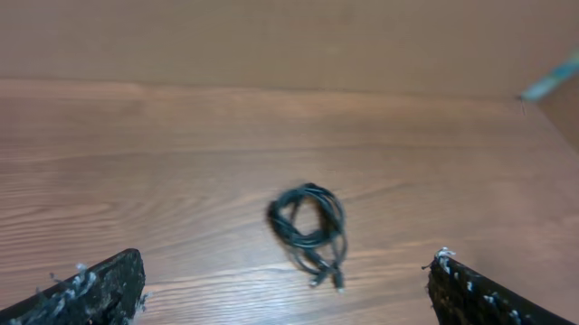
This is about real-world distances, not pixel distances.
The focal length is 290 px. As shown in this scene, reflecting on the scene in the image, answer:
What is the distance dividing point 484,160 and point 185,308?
2.323 ft

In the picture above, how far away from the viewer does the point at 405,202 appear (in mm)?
568

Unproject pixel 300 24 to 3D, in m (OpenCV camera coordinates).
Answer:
(0.019, -0.254, 0.536)

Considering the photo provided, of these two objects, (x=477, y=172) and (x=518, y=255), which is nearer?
(x=518, y=255)

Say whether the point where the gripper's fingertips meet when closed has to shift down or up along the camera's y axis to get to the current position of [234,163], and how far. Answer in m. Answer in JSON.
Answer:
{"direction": "up", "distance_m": 0.032}

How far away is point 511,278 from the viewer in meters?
0.534

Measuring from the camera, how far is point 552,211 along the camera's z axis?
26.04 inches

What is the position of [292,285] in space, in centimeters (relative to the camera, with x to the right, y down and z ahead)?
(0.3, 18.0, 42.9)

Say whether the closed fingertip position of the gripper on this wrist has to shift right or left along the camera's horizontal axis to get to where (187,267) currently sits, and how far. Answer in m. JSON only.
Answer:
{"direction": "left", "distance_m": 0.141}

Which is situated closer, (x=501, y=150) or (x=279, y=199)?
(x=279, y=199)

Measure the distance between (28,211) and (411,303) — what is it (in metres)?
0.570

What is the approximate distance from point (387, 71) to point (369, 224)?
37.2 centimetres

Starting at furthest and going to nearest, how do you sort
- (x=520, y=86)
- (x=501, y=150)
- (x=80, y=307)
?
(x=520, y=86) > (x=501, y=150) > (x=80, y=307)

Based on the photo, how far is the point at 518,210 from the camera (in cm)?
63.3

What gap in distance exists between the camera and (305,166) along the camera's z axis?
552 mm

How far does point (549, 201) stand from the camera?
2.219ft

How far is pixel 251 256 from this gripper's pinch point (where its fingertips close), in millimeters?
362

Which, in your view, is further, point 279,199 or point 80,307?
point 279,199

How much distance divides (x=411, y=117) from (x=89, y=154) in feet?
2.195

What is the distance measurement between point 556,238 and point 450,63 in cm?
44.8

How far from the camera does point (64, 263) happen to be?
1.221ft

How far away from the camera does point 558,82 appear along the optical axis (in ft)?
2.822

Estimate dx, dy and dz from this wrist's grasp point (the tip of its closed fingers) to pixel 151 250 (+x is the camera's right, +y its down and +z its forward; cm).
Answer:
(-19.2, 8.8, 31.1)

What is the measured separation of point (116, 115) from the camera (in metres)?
0.509

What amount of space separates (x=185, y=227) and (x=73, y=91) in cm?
32.7

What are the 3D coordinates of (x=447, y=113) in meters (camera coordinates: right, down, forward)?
(0.409, -0.130, 0.763)

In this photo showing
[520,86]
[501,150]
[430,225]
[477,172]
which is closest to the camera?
[430,225]
